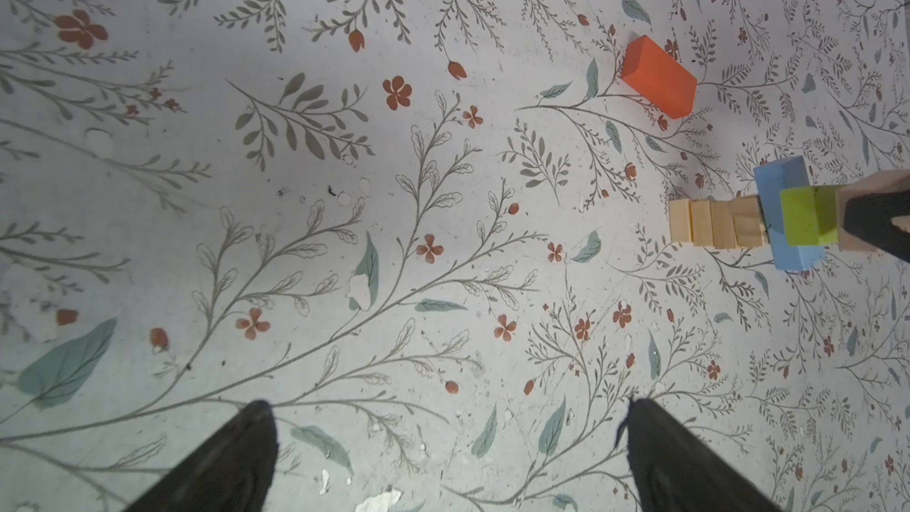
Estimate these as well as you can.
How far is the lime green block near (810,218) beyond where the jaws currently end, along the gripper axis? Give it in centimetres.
11.2 cm
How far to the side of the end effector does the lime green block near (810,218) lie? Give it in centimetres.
right: 19.0 cm
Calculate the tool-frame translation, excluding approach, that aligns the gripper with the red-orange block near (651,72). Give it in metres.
right: 0.141 m / up: 0.049 m
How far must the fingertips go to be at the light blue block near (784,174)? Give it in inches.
9.4 in
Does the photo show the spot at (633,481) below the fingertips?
yes
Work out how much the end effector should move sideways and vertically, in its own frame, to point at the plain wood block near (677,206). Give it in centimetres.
right: 16.6 cm / down: 3.5 cm
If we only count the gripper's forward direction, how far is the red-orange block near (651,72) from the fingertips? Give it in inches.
8.5 in
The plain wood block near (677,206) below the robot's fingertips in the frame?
no
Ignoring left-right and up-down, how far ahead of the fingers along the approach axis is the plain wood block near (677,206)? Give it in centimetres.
18.4 cm
